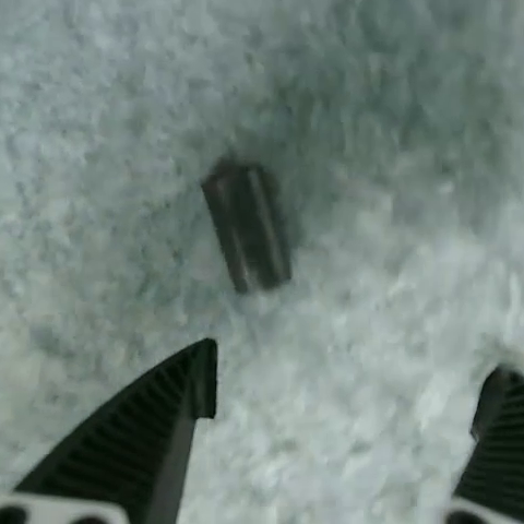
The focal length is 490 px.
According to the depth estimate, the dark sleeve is six inches from the camera.
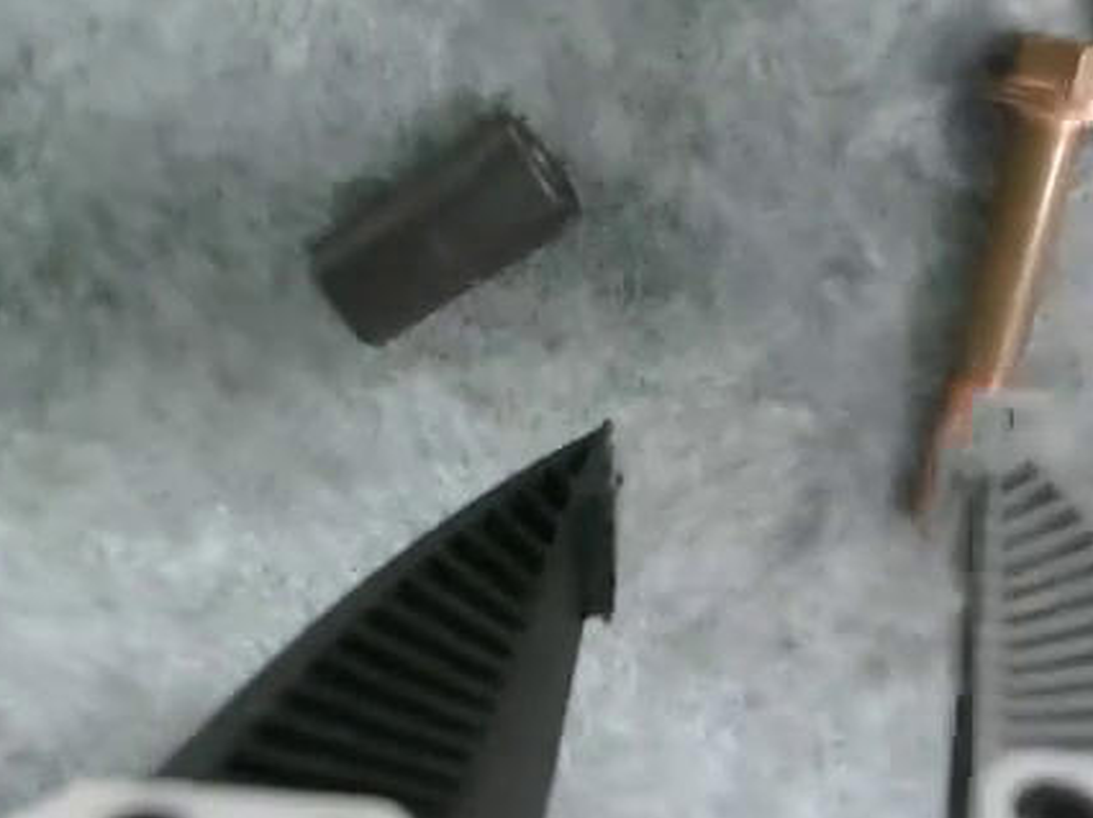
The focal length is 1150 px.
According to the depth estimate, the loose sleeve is six inches from the camera.
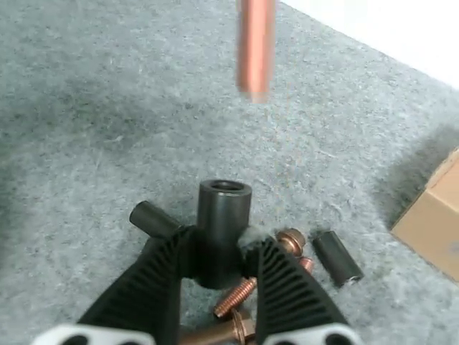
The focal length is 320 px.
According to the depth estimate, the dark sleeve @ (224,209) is four inches from the camera.
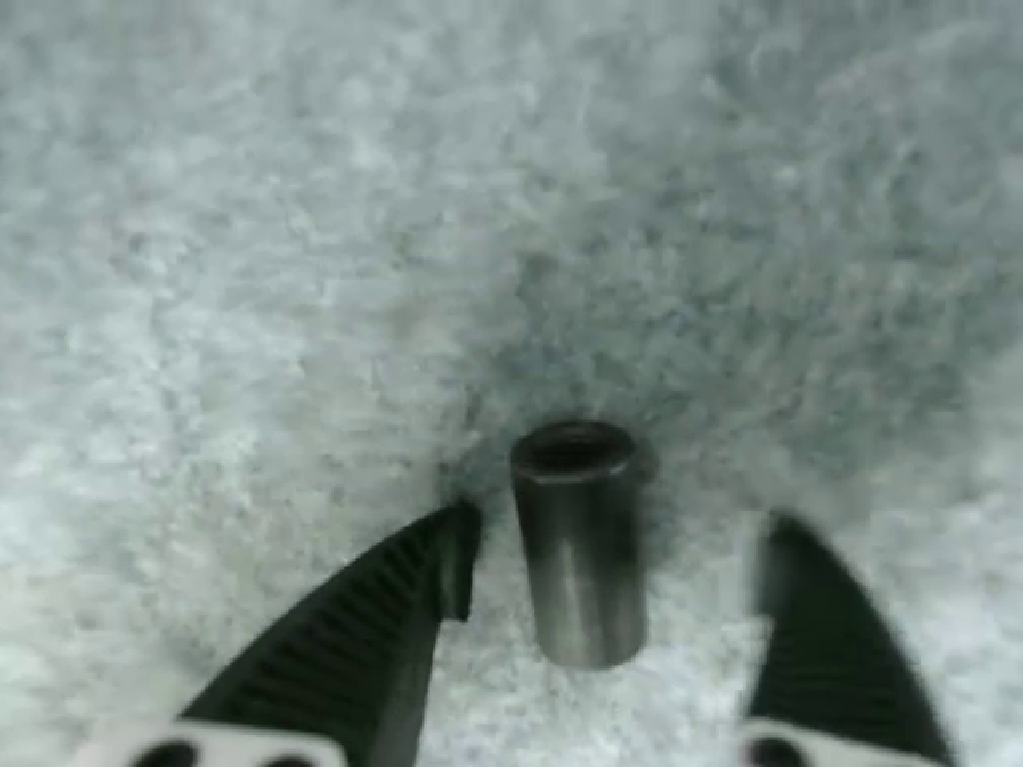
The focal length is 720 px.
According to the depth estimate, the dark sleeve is four inches from the camera.
